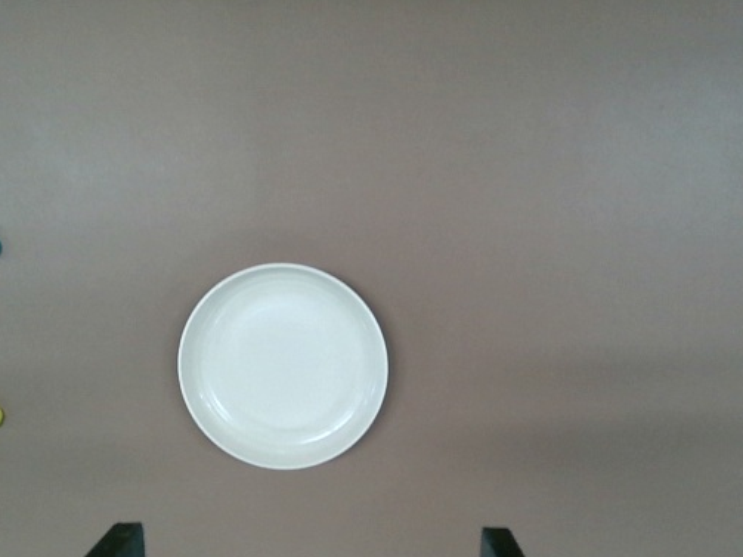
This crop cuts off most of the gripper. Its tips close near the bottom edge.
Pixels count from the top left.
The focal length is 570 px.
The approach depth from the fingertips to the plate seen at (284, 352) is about 39 centimetres.
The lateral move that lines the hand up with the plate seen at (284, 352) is 5 centimetres left.
